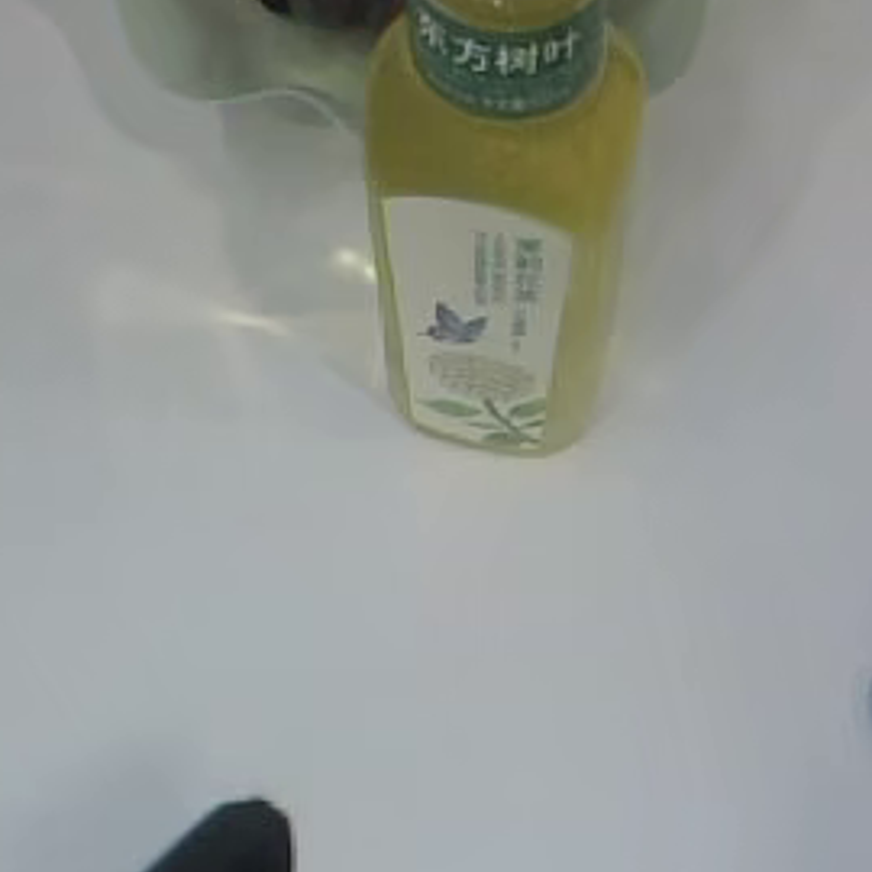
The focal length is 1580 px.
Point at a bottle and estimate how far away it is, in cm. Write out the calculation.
Location: (505, 98)
Edges: (368, 88), (637, 124)
Apparent size = √((637 - 368)² + (124 - 88)²) = 271 px
Real size ≈ 5.9 cm
Depth = focal length · real size / apparent size = 1580 · 5.9 / 271 = 34.4 cm
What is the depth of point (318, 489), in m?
0.453
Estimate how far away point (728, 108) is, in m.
0.519
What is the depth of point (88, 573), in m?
0.438
